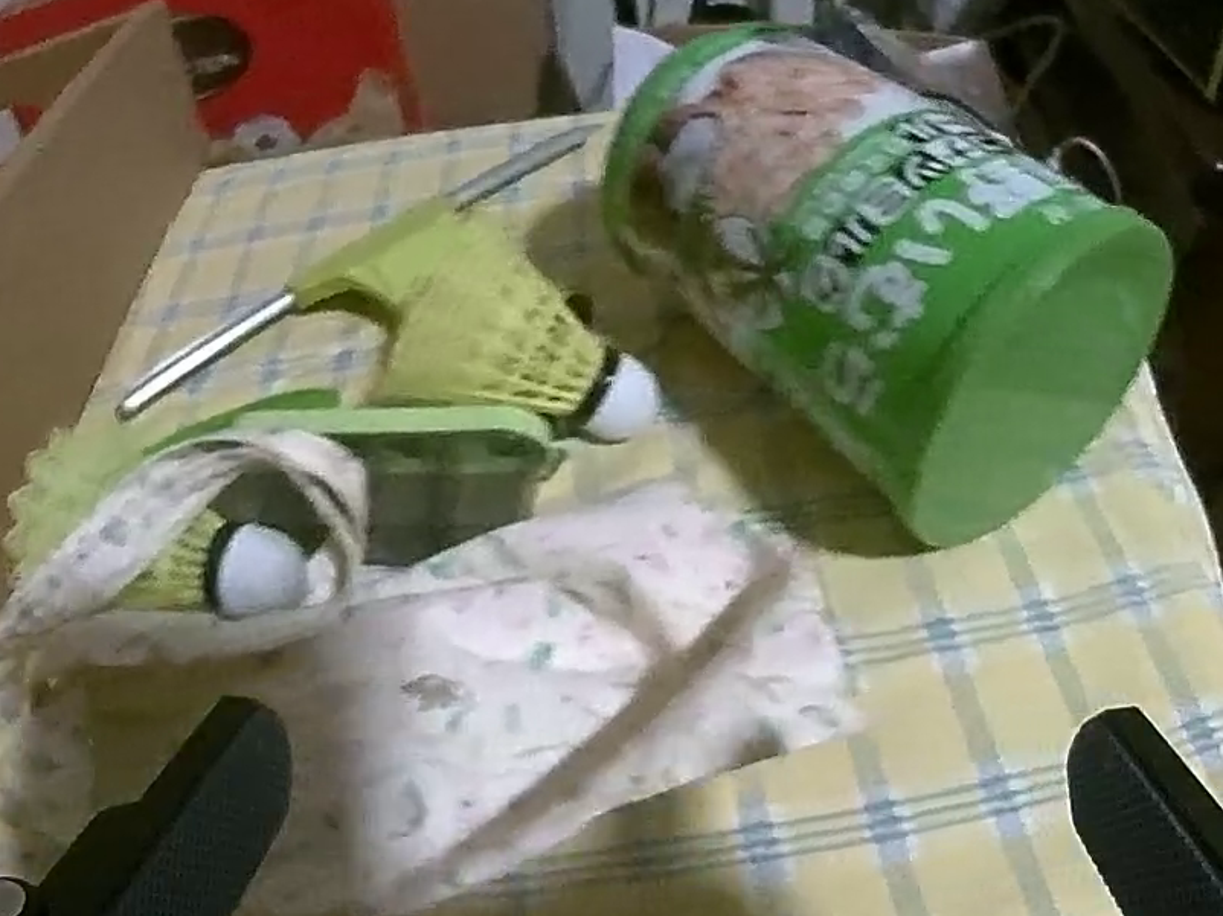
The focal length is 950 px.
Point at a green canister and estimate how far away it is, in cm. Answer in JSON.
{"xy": [929, 293], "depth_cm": 20.6}
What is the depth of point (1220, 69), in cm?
46.4
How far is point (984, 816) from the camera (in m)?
0.206
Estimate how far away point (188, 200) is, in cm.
41.2
